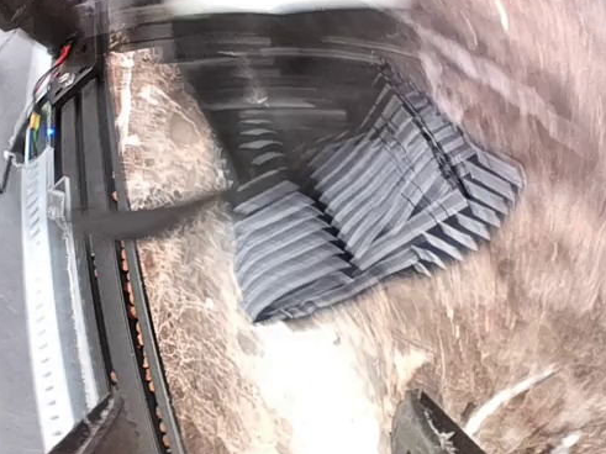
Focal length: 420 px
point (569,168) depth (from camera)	167 millimeters
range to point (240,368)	202 millimeters
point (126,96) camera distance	308 millimeters
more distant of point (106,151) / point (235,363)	point (106,151)
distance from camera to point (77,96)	345 millimeters
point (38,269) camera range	286 millimeters
